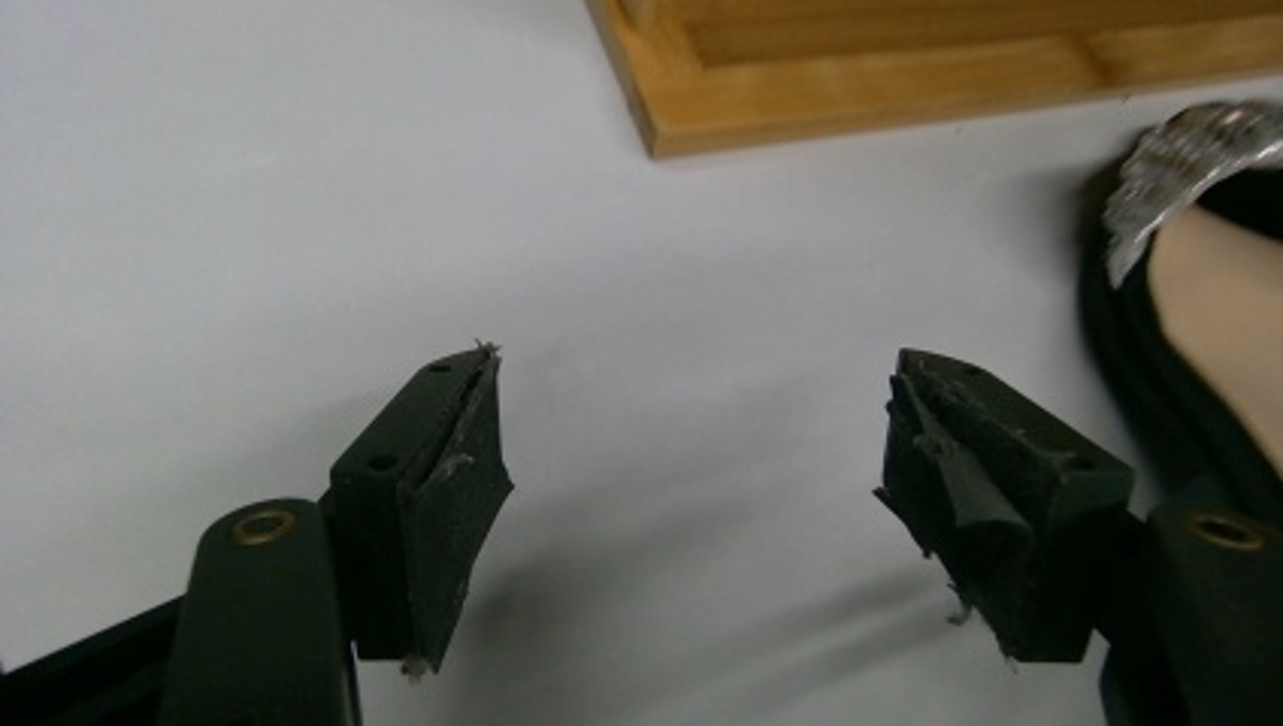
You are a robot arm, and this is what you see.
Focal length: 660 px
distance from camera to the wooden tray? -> 173 mm
